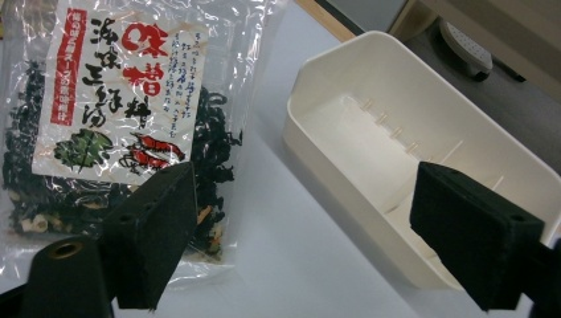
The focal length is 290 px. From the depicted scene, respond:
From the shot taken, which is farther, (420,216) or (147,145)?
(147,145)

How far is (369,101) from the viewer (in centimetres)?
35.4

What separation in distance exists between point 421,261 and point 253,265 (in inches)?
5.33

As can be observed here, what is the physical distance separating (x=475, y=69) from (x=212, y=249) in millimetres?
1925

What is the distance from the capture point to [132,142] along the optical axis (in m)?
0.201

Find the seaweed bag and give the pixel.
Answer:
[119, 119]

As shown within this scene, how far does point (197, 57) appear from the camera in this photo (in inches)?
8.22

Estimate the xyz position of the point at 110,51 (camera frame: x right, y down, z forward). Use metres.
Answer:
(-0.117, -0.074, 0.197)

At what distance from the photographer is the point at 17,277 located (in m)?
0.199

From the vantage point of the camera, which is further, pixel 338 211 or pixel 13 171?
pixel 338 211

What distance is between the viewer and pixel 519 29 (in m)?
1.043

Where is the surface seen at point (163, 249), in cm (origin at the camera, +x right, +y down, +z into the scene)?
(-2.9, 2.3, 7.2)

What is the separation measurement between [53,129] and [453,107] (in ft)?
1.120

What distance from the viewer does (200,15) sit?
8.21 inches

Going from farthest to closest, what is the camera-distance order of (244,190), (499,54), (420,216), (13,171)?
1. (499,54)
2. (244,190)
3. (13,171)
4. (420,216)

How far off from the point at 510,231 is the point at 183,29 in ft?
0.708

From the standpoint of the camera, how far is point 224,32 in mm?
214

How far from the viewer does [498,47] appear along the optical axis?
1109 millimetres
